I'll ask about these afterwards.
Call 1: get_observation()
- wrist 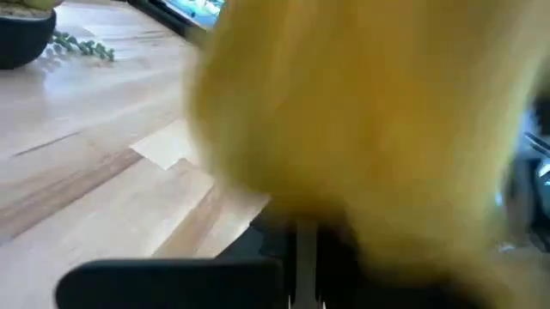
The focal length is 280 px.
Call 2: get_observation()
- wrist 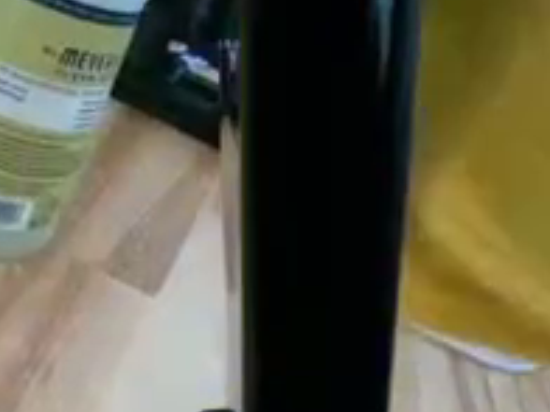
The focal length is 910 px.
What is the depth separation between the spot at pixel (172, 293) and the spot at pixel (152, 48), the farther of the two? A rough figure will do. Around 15 cm
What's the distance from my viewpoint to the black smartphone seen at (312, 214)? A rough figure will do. Around 7 cm
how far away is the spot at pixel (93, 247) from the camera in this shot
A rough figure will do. Around 43 cm
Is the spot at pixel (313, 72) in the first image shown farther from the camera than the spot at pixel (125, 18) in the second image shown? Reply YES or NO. NO
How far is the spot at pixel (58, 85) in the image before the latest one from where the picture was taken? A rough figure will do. Around 29 cm
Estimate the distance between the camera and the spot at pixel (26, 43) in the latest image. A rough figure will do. Around 33 cm
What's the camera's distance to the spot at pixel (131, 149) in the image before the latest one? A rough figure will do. Around 28 cm
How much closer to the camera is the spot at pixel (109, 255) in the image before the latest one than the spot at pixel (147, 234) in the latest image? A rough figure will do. 28 cm
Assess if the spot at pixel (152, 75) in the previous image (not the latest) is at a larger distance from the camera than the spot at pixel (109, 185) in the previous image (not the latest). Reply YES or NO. YES
